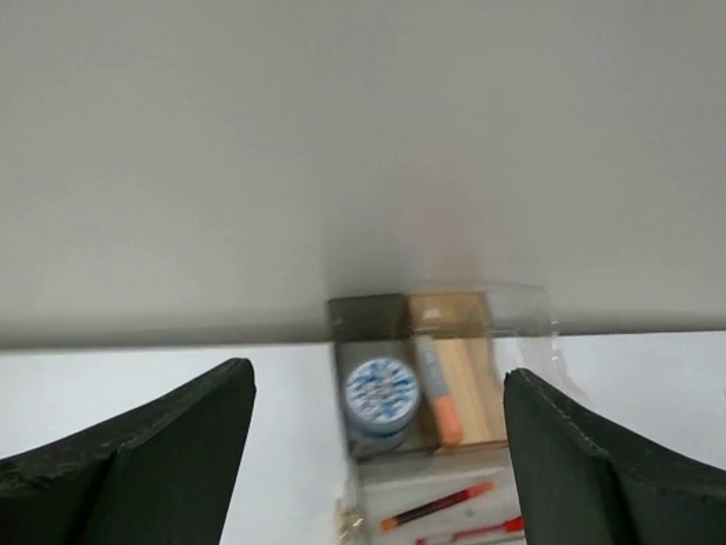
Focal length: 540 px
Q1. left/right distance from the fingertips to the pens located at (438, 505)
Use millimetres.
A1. Right by 42 millimetres.

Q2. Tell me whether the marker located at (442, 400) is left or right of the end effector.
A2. Right.

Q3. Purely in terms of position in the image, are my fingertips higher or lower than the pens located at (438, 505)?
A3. Higher.

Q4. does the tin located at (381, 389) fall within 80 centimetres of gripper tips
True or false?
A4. True.

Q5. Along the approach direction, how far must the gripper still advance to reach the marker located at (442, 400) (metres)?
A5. 0.195 metres.

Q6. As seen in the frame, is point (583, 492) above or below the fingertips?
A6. Below.

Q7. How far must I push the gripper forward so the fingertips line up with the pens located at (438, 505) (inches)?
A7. 3.8 inches.

